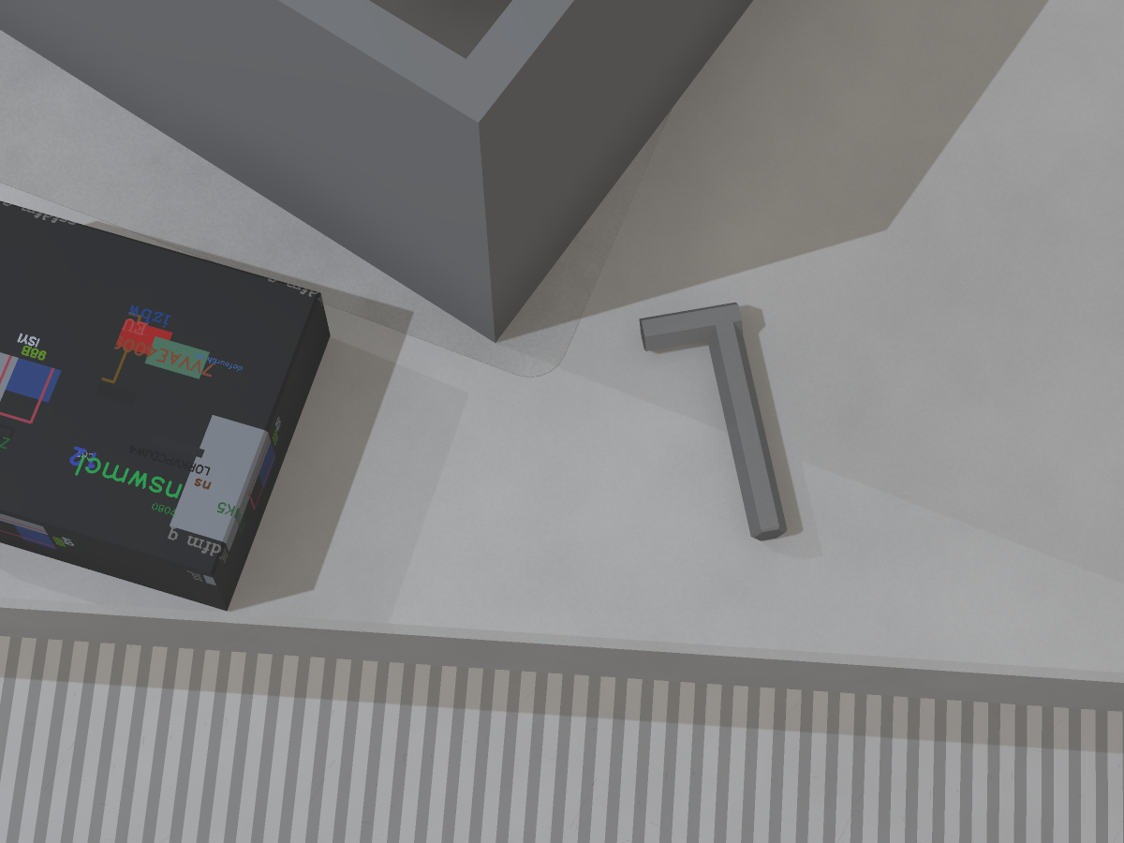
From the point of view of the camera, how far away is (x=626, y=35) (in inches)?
24.36

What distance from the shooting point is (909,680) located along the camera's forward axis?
650 mm

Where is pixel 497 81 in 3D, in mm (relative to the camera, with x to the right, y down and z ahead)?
(-14, -73, 562)

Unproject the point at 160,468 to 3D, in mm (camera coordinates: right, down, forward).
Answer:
(-96, 11, 628)

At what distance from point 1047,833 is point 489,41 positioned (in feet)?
3.634

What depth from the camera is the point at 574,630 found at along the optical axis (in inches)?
25.29

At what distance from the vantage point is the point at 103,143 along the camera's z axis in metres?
0.692

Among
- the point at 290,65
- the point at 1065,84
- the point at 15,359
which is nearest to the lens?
the point at 290,65

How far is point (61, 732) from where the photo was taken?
1.604 m

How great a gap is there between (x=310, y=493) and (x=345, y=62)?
4.99 inches

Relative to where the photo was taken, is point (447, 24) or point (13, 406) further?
point (447, 24)

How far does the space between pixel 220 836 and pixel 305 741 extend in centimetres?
7.7

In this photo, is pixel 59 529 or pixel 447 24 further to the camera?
pixel 447 24

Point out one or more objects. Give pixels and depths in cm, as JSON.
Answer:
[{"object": "hex key", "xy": [733, 403], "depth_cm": 65.5}]

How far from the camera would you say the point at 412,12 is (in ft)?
2.303

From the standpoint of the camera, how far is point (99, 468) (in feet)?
2.061

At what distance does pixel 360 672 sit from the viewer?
1.616m

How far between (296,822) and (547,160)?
3.352 ft
